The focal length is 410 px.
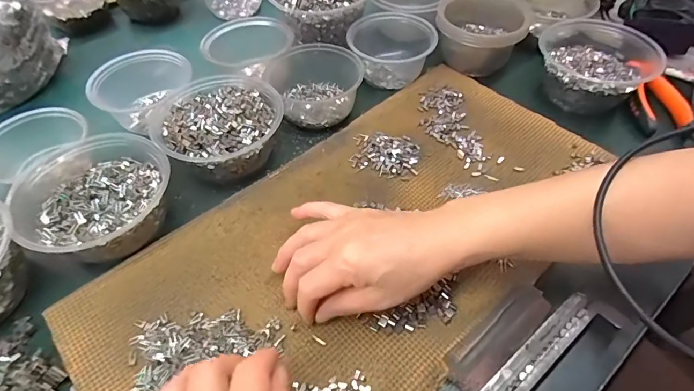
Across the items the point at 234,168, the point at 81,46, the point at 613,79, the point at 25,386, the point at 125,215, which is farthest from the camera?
the point at 81,46

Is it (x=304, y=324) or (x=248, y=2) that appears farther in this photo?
(x=248, y=2)

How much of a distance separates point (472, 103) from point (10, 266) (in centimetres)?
50.3

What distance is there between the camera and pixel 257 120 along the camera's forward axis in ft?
1.435

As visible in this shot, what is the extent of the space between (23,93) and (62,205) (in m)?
0.241

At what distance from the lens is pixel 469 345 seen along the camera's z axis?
326 mm

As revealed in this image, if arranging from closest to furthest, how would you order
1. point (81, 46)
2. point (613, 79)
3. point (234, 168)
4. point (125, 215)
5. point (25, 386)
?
1. point (25, 386)
2. point (125, 215)
3. point (234, 168)
4. point (613, 79)
5. point (81, 46)

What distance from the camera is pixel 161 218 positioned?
1.287ft

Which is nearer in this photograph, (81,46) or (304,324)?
(304,324)

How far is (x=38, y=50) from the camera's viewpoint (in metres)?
0.530

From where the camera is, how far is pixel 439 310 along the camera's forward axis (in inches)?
13.48

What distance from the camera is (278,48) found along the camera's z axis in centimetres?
57.4

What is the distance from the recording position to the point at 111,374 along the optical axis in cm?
32.0

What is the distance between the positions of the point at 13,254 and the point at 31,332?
0.069 metres

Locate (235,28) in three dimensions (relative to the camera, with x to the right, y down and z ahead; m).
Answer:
(-0.150, -0.224, 0.553)

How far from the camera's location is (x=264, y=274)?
1.221 feet

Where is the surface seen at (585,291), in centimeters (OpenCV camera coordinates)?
(20.9, 8.4, 36.2)

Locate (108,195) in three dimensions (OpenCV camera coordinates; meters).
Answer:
(-0.237, 0.000, 0.408)

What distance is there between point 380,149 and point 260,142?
0.131 metres

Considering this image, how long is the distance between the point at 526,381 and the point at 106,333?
0.329 m

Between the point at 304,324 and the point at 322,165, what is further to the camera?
the point at 322,165

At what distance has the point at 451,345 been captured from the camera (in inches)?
12.86

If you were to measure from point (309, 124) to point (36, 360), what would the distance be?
33.5 cm
